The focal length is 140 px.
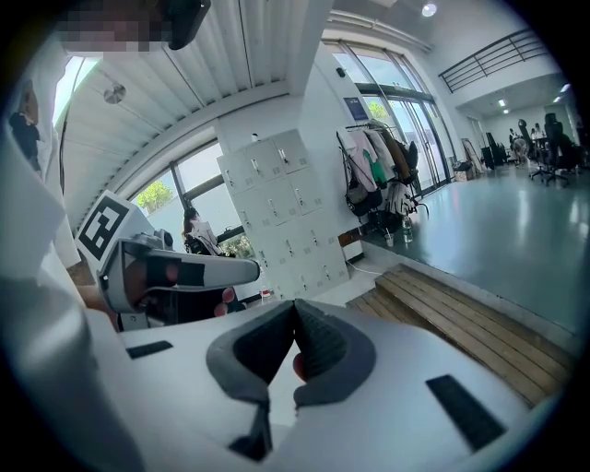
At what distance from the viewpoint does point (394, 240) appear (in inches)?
59.33

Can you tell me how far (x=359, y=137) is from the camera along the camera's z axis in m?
1.45

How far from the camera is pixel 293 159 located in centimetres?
134.8

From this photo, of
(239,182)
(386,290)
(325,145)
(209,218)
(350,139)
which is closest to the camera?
(386,290)

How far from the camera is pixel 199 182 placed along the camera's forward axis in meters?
1.89

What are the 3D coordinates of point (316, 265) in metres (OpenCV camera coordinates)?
(0.251, 0.371, 1.559)

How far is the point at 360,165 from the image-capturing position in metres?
1.62

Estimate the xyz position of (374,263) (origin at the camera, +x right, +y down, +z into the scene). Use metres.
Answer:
(1.096, 0.406, 1.733)

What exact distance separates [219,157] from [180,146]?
109.5 centimetres

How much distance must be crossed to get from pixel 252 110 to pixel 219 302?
8.002ft

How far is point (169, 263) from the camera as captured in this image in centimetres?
8.7

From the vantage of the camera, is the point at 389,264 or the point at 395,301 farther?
the point at 389,264

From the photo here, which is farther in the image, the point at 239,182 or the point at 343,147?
the point at 343,147

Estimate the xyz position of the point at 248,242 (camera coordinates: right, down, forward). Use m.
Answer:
(-0.749, 0.150, 2.182)

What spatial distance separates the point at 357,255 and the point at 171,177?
3267 mm

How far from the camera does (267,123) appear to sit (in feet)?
5.44

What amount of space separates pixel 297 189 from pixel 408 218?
126.2 cm

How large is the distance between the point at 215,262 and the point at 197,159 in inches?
101.98

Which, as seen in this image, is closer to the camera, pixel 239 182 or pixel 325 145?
pixel 239 182

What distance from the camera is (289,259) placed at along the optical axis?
4.939 feet

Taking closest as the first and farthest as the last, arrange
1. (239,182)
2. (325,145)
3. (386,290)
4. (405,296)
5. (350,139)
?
(405,296) < (386,290) < (239,182) < (350,139) < (325,145)

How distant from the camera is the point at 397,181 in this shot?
1.71m

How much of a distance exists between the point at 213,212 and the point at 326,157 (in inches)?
75.53
